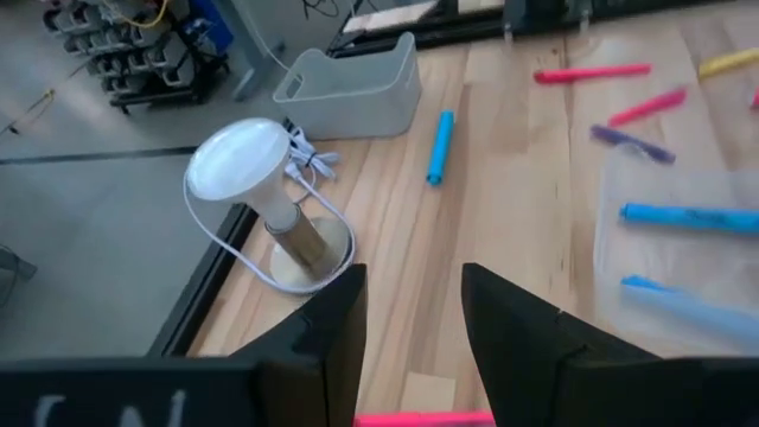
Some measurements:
Operator: Tell me the sideways offset of the blue marker located at [441, 147] relative to the end effector.
Robot: Right: 61 millimeters
Operator: From the fingertips, how far forward (along the gripper axis) is the blue marker located at [441, 147]?
Robot: 379 millimeters
